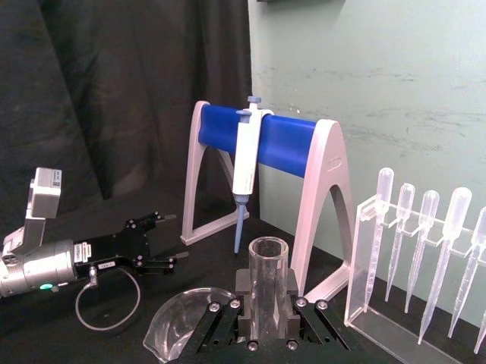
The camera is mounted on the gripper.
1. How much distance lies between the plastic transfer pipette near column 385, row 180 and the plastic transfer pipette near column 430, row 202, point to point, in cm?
4.8 cm
